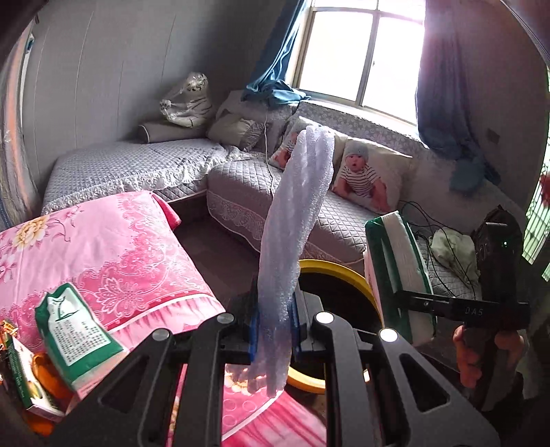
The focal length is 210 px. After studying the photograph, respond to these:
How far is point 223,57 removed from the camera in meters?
1.635

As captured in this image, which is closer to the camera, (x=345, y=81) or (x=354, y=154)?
(x=354, y=154)

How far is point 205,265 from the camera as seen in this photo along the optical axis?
1.057 meters

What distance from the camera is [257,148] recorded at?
1.497 metres

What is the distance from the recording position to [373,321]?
1.156ft

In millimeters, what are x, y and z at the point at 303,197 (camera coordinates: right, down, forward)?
(14, -12, 100)

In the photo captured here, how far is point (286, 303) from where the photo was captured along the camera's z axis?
0.299 feet

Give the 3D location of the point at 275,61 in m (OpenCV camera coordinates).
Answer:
(0.001, -1.352, 1.382)

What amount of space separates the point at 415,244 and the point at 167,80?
2.080 meters

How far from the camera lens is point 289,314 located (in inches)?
3.55

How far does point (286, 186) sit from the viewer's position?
100mm

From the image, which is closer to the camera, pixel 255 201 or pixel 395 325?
pixel 395 325

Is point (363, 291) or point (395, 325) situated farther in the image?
point (363, 291)

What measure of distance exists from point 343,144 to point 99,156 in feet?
5.128

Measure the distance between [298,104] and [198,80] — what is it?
0.848 m

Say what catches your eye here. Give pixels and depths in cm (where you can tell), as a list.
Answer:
- green carton [24, 382]
- grey quilted corner sofa [144, 165]: 94.2 cm
- pale purple foam net sleeve [296, 220]
- plush tiger [186, 100]: 142.3 cm
- pink-covered table [103, 248]: 28.7 cm

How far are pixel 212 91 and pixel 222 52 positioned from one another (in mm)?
475

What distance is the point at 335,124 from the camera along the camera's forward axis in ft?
4.163
